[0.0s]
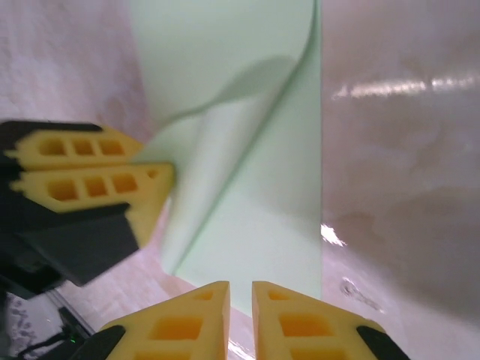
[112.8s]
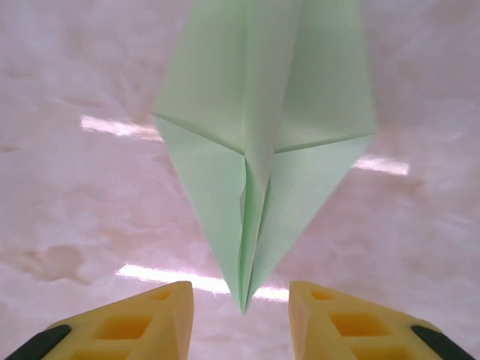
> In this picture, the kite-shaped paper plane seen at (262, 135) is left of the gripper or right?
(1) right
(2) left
(1)
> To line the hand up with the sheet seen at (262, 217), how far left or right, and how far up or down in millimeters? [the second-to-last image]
9 millimeters to the right, 8 millimeters up
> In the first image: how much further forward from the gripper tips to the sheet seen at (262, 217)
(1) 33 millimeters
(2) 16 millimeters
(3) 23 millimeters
(1)
